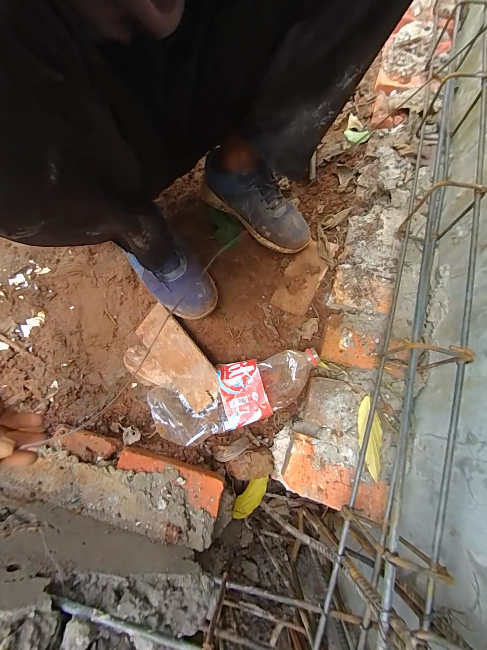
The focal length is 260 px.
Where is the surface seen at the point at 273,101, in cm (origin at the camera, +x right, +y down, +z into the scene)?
(3.7, -27.4, 32.3)

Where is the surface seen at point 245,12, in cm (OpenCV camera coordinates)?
(0.2, -30.5, 25.7)

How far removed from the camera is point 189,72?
0.31 meters

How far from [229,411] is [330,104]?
17.26 inches

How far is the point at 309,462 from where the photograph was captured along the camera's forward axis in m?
0.39

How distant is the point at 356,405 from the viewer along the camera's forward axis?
1.343ft

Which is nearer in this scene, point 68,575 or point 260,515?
point 68,575

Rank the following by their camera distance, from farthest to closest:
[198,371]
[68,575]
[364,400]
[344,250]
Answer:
[344,250]
[198,371]
[364,400]
[68,575]

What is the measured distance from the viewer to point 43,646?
22.0 centimetres

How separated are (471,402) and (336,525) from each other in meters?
0.38

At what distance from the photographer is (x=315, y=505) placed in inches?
21.47

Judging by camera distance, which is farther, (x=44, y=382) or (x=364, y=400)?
(x=44, y=382)

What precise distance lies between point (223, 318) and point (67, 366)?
11.81 inches

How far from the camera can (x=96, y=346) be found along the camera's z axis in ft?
1.63

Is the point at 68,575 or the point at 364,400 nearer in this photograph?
the point at 68,575

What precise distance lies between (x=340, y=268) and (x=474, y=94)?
0.44m

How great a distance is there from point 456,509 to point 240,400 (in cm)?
28.4

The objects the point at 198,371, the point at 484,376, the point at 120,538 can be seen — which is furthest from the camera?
the point at 198,371

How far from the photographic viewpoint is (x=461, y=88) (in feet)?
1.84

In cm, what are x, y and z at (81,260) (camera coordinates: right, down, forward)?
(-31.7, -12.6, 51.3)

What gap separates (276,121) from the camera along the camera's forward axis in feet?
1.17

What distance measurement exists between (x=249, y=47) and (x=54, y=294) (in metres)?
0.49

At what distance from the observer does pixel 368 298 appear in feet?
1.50
